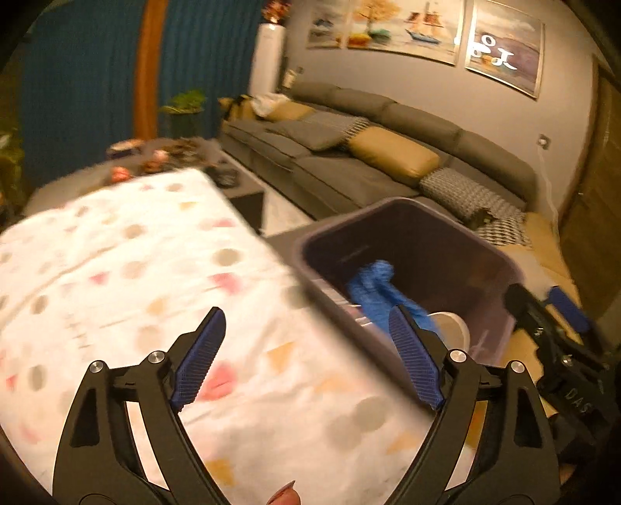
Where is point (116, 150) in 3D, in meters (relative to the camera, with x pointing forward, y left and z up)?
(1.058, 1.239, 0.626)

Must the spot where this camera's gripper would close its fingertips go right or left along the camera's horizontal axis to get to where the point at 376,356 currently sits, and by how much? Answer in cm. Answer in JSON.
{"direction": "right", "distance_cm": 6.0}

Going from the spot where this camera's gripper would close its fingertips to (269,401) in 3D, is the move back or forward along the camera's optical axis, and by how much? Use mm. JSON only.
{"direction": "forward", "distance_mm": 23}

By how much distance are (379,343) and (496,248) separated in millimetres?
230

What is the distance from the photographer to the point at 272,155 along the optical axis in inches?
63.28

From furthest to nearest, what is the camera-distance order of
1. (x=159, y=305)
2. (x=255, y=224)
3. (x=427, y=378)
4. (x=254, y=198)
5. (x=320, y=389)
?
(x=255, y=224) → (x=254, y=198) → (x=159, y=305) → (x=320, y=389) → (x=427, y=378)

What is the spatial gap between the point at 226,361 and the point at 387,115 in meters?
1.961

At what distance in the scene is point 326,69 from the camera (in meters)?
2.104

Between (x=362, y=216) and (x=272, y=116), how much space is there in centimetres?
226.9

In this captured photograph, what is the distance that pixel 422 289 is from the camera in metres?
0.361

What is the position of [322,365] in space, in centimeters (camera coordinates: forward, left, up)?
(18.5, -1.3, -10.1)

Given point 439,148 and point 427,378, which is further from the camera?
point 439,148

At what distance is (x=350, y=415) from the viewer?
0.151 meters

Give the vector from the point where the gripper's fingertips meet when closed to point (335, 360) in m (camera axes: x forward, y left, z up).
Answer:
(0.061, -0.025, -0.065)

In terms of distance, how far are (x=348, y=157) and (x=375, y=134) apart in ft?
0.896

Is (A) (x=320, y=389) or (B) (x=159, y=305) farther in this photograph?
(B) (x=159, y=305)

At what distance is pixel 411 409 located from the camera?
0.156 m

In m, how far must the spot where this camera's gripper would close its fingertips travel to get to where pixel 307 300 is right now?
0.111

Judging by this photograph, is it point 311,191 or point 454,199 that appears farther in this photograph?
point 311,191

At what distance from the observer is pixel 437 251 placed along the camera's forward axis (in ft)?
1.066

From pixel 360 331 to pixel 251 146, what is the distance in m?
1.936

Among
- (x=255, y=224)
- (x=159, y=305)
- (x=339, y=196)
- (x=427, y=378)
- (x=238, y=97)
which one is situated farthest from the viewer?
(x=238, y=97)

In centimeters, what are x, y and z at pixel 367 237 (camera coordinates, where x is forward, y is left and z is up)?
(32.8, -8.5, 1.4)

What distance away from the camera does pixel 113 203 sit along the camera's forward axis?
31.0cm

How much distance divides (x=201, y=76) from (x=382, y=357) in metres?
3.299

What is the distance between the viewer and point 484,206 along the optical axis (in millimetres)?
977

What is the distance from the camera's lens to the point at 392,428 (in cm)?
14.2
